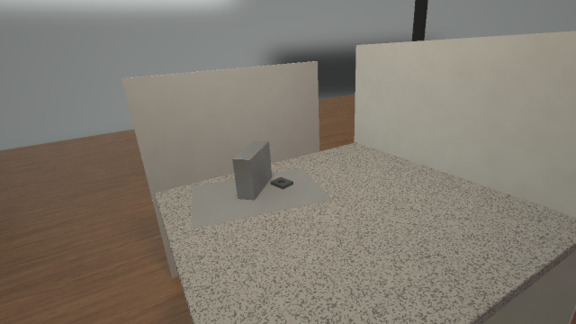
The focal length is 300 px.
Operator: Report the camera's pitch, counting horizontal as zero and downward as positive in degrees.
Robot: 21
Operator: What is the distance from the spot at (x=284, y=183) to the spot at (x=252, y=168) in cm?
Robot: 15.3
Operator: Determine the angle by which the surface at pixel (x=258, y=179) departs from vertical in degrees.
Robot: 0
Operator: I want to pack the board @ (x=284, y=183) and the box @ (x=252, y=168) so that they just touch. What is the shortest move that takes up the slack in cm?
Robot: 1.4
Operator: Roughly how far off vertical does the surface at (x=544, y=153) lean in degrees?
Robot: 0
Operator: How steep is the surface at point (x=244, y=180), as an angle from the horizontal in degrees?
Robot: 90
